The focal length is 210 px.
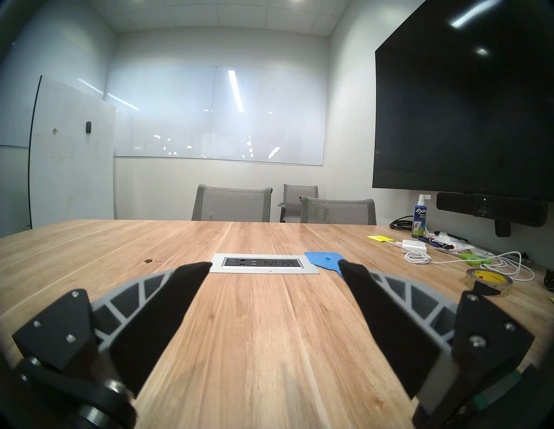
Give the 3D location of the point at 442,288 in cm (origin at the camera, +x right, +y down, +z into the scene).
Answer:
(34.7, 16.2, 37.9)

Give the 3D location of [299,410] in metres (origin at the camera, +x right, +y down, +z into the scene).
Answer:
(0.022, 0.173, 0.153)

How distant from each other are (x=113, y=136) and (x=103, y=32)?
1.49 meters

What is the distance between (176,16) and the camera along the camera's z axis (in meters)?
2.21

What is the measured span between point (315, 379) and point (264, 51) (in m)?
3.31

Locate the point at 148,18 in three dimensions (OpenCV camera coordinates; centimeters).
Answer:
(-162.4, -248.8, 213.2)

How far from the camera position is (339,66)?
2.27m

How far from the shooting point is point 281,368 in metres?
0.20

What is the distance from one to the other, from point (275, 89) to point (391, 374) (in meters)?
3.02

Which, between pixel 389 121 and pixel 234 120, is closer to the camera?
pixel 389 121

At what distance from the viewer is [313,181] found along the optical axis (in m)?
2.81

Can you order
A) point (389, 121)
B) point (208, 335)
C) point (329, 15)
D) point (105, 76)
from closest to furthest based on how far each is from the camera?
point (208, 335), point (389, 121), point (329, 15), point (105, 76)

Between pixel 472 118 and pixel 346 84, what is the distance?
5.801ft

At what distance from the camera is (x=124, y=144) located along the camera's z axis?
8.374 ft

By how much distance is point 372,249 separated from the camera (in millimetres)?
649

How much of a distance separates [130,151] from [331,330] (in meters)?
3.17

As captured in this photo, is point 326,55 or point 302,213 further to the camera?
point 326,55

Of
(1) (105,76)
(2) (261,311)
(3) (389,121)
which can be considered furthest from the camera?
(1) (105,76)

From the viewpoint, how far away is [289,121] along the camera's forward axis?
2.71m

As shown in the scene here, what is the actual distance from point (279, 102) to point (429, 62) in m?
2.10

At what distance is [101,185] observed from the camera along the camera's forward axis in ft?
7.24

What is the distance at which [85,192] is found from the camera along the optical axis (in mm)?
1956

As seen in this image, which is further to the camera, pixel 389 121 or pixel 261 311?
pixel 389 121
